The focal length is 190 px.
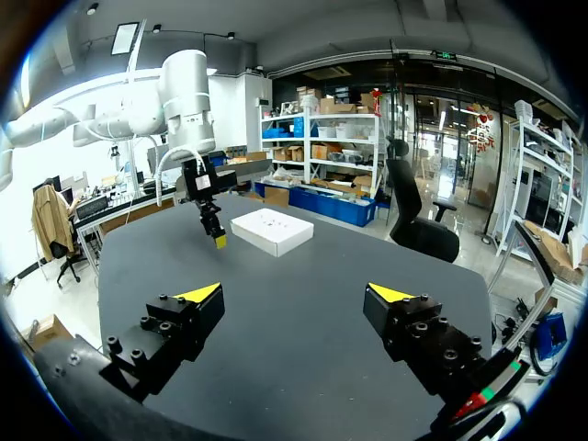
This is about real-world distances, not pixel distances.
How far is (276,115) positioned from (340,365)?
3.794 meters

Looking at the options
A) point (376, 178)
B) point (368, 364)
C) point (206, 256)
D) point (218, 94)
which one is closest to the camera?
point (368, 364)

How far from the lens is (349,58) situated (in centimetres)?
234.5

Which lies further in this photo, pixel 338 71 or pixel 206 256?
pixel 338 71

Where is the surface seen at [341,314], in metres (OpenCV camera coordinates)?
(0.075, 0.155, 0.288)

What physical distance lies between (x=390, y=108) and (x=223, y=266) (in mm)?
2703

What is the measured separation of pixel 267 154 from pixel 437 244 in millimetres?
3269

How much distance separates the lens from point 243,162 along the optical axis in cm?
241.2

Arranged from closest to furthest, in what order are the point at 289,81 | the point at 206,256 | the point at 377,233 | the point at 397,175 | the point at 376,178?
the point at 206,256
the point at 397,175
the point at 377,233
the point at 376,178
the point at 289,81

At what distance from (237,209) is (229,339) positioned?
58.4 centimetres

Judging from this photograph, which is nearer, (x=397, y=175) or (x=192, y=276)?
(x=192, y=276)

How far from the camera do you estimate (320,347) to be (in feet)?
0.757

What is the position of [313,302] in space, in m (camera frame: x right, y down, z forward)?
(0.031, 0.143, 0.316)

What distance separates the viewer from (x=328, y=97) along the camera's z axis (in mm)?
2444

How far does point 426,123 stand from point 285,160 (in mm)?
3649

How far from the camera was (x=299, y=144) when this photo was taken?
3344 mm

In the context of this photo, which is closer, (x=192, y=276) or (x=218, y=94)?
(x=192, y=276)

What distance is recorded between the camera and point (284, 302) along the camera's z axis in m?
0.318

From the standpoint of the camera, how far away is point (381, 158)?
2383 millimetres

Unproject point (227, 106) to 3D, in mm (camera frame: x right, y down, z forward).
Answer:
(-1377, -2304, 3219)

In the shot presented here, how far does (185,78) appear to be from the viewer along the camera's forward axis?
0.248 meters

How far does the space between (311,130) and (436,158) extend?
128.03 inches

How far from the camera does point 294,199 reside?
2.919 meters
